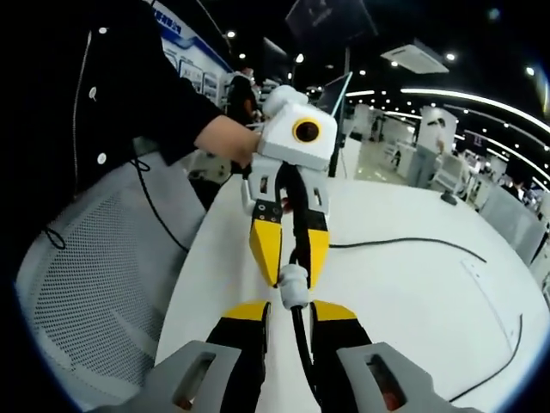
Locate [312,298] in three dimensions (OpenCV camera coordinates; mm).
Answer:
(40, 112, 217)

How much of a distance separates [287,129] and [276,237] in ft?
0.335

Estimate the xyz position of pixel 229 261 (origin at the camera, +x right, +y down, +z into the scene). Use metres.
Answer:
(-0.079, 0.075, 0.264)

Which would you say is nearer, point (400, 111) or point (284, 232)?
point (284, 232)

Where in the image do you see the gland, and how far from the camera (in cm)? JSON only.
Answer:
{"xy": [292, 282], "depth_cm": 12.0}

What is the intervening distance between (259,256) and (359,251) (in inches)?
8.98

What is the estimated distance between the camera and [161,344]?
0.131 m

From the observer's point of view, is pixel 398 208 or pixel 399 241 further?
pixel 398 208

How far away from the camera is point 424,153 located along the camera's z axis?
251.3 cm

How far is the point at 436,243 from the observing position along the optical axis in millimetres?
324

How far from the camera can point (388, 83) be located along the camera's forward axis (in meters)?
3.414

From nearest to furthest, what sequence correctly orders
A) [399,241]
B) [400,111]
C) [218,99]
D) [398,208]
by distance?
[399,241] → [398,208] → [218,99] → [400,111]

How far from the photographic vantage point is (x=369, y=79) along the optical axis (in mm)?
3627

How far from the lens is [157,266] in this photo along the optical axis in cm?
21.1

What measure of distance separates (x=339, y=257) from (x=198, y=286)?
8.86 inches

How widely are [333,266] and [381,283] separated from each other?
0.086m

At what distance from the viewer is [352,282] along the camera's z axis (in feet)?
0.793

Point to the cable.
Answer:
(302, 345)

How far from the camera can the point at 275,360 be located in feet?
0.468
